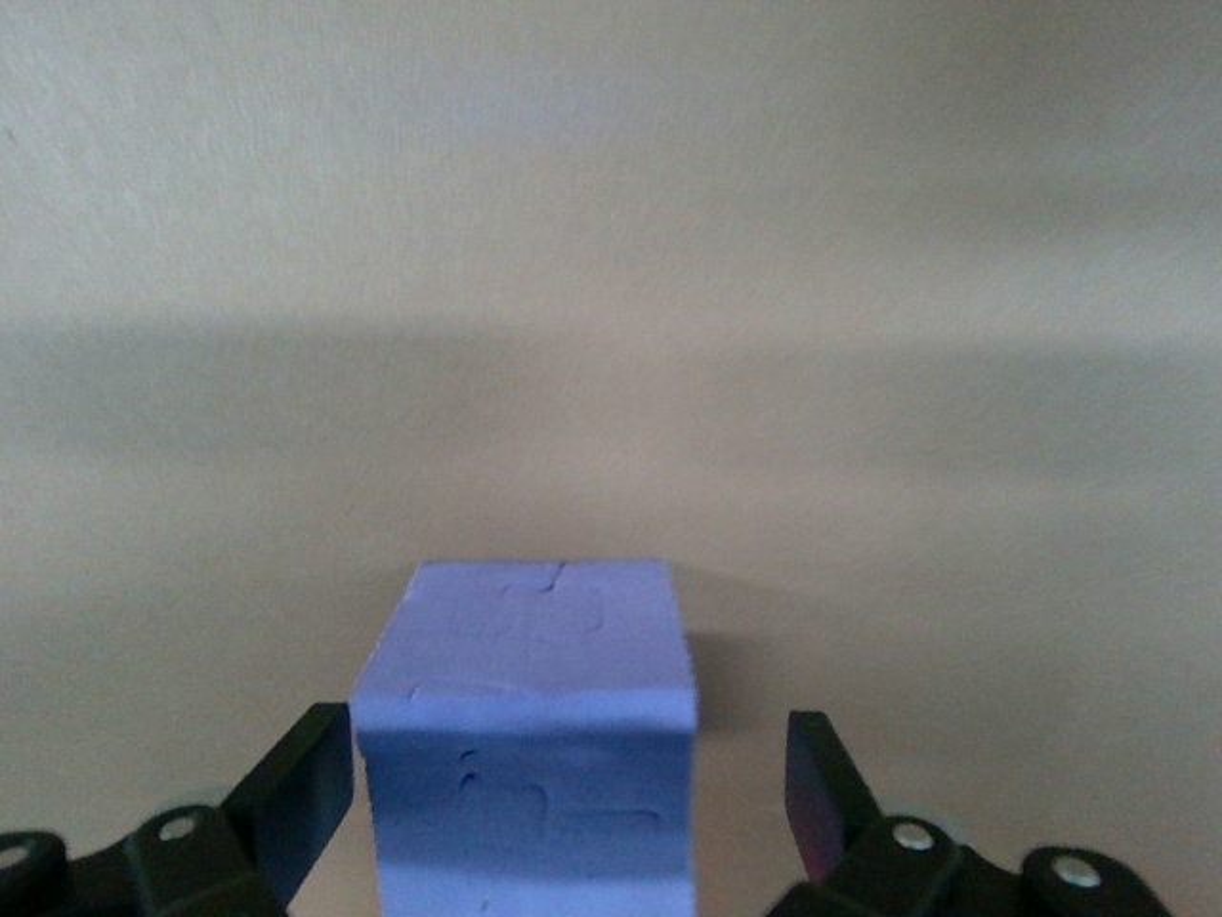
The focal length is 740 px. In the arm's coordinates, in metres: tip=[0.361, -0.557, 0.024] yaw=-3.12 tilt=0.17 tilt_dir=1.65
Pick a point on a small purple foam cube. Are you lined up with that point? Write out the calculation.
Small purple foam cube: pixel (527, 746)
Going straight down, the gripper lands at: (570, 746)
Offset right in the picture ≈ -0.004 m
Offset up in the picture ≈ 0.024 m
Picture right, in the arm's axes = (cos(yaw), sin(yaw)) = (cos(-3.12), sin(-3.12)) = (-1.000, -0.022)
Picture up, in the arm's axes = (-sin(yaw), cos(yaw)) = (0.022, -1.000)
Move = offset right * picture right + offset up * picture up = -0.004 * (-1.000, -0.022) + 0.024 * (0.022, -1.000) = (0.005, -0.024) m
New position = tip + move = (0.361, -0.557) + (0.005, -0.024) = (0.366, -0.581) m
Length of the move = sqrt(0.005^2 + (-0.024)^2) = 0.025 m
Lined up (within 0.02 m)? 0.025 >= 0.02, so no
